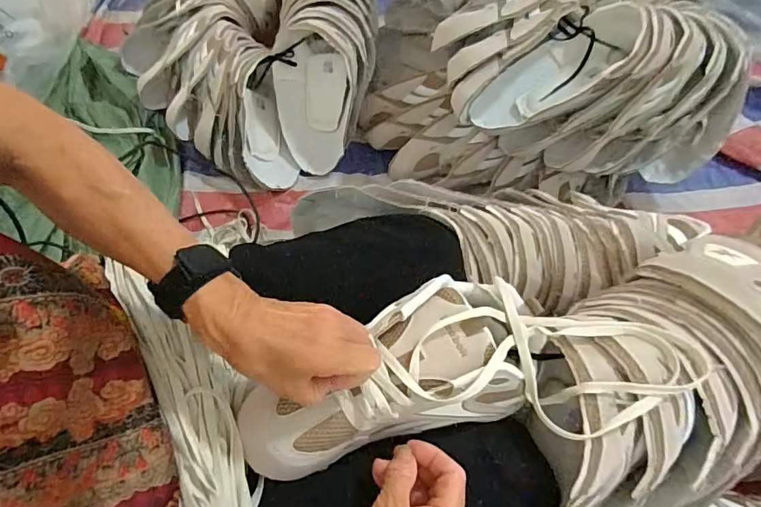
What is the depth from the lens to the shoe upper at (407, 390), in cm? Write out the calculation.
Edge pixels: (242, 402), (529, 318)
Actual span across the line of sight: about 24.2 cm
Span in pixels = sqrt((529 - 242)^2 + (402 - 318)^2) = 299 px
Focal length: about 470 px
Depth = focal length * actual span / span in pixels = 470 * 24.2 / 299 = 38.0 cm
